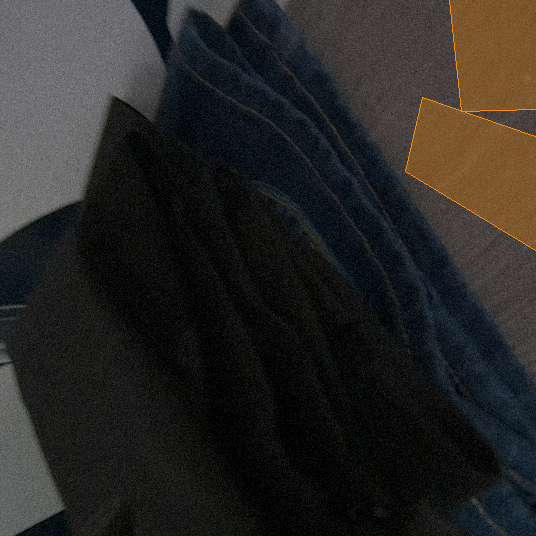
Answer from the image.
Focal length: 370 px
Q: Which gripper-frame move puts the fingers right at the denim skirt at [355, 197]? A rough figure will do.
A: Right by 4 cm / up by 6 cm / forward by 9 cm.
